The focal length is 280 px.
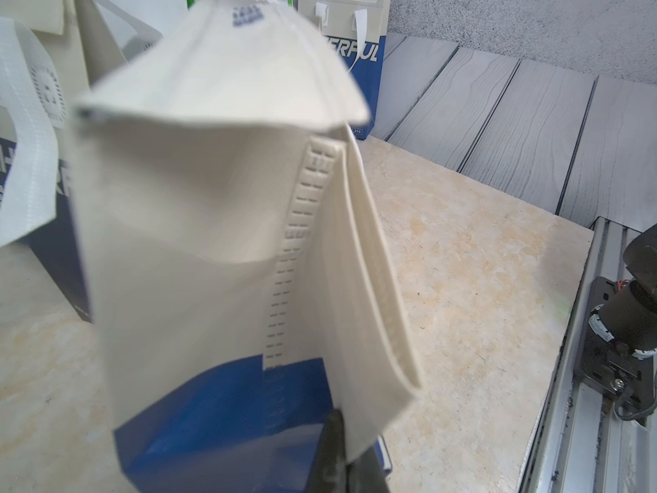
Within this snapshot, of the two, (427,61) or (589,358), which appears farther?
(427,61)

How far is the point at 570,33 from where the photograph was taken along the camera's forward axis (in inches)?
18.66

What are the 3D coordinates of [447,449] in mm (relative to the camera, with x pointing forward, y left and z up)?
(243, -110, -176)

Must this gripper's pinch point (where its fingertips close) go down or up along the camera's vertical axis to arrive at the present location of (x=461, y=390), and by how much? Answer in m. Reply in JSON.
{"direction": "down", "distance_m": 0.089}

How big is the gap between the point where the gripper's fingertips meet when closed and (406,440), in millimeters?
202

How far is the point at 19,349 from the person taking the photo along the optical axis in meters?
0.271

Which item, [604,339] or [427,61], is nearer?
[604,339]

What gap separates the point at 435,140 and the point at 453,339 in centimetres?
53.1

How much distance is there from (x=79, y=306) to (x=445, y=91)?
29.26 inches

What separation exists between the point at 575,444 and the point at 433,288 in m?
0.202

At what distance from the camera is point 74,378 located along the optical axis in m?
0.256

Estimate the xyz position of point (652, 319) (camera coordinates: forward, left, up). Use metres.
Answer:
(0.286, -0.356, -0.074)

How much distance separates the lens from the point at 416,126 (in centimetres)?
71.9

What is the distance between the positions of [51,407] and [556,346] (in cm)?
53.4

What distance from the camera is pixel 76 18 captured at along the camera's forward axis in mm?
148

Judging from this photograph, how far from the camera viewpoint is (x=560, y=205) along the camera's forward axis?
22.84 inches

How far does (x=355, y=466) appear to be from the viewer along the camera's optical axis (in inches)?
2.60

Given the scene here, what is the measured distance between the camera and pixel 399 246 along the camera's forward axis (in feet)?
1.437

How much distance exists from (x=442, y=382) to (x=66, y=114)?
0.360 meters

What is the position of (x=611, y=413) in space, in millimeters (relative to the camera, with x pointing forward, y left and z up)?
(275, -301, -166)

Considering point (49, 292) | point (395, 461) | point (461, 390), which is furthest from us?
point (49, 292)

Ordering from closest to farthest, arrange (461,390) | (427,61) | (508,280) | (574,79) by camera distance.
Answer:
(461,390) → (508,280) → (574,79) → (427,61)

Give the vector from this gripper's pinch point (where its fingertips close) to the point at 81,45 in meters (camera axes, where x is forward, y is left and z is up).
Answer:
(0.060, 0.132, 0.152)

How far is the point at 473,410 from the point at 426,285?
15.5 cm

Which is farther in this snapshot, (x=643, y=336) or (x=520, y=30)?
(x=520, y=30)

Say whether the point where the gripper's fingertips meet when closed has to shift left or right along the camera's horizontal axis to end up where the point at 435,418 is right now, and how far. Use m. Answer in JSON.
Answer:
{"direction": "right", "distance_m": 0.103}

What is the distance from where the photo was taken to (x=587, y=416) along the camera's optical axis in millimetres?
272
